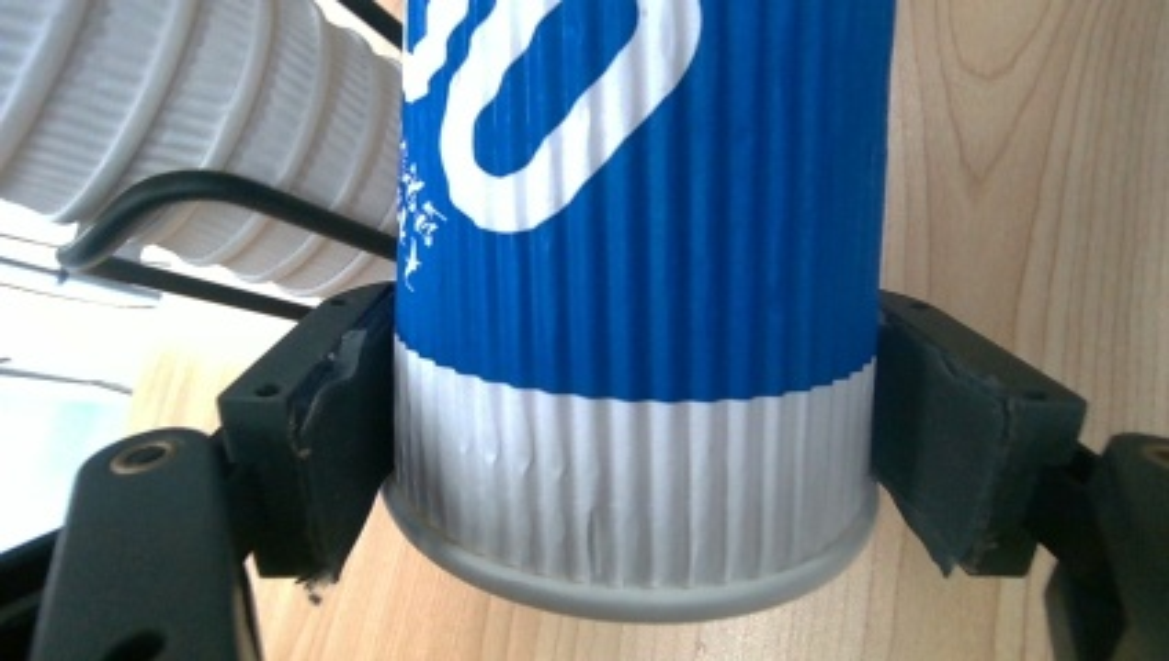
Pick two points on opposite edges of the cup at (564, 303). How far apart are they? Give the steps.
Real size: about 5.3 cm
Endpoints: (394, 297), (877, 316)
Apparent size = sqrt((877 - 394)^2 + (316 - 297)^2) = 483 px
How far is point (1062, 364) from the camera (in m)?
0.131
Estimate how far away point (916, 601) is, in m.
0.136
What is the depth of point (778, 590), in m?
0.062
